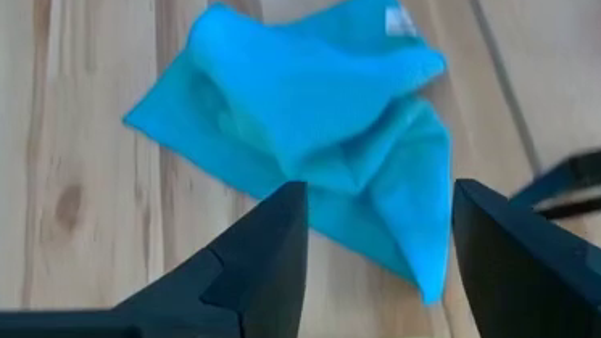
In this image, how far are the gripper's fingertips from the blue cloth @ (282, 102)? A rough figure will do. Don't use digits.
=> nine inches
